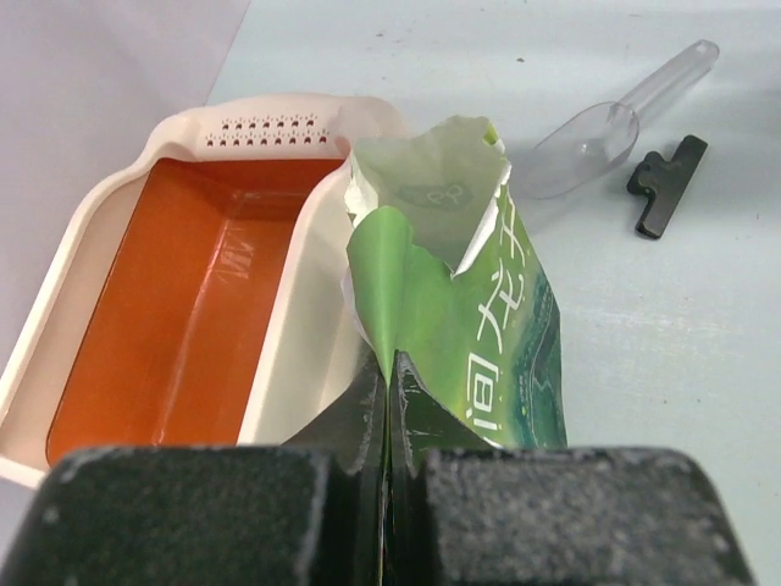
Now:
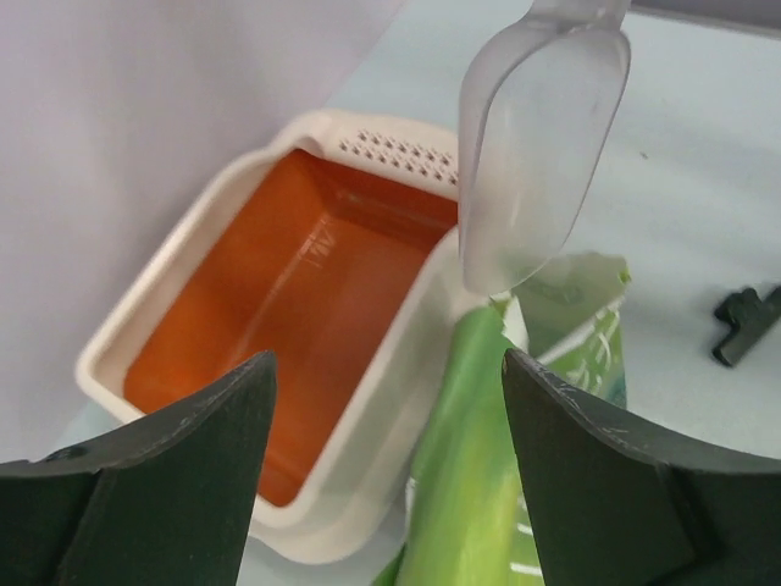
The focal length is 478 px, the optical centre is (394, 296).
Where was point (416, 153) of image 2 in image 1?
[280, 123]
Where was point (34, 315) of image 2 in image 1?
out of view
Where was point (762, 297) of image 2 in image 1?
[667, 157]
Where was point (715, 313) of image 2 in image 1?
[628, 188]
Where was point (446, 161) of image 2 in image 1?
[310, 122]
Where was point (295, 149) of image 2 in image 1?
[161, 160]
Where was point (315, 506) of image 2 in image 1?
hidden
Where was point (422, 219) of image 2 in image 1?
hidden
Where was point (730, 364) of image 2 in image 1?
[656, 235]
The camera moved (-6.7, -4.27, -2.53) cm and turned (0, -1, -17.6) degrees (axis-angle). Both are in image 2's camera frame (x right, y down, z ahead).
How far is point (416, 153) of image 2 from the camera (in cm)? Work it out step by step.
Match in image 1: (280, 123)
Lens distortion: small
Without the rotation = (280, 123) rotated by (0, 1, 17.6) degrees = (346, 98)
Disparity in x = 346 - 416 = -70 px
Pixels from centre = 346 - 394 = -48 px
Depth = (focal length · move right - pixels from centre · move ahead) / disparity = (478 · (-6.7) - (-48) · (-2.53)) / (-70) = (-3202.6 - 121.44) / (-70) = -3324.04 / (-70) = 47.5 cm
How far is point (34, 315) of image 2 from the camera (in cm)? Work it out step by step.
Match in image 1: out of view, so can't triangulate
Estimated depth ≈ 46.7 cm
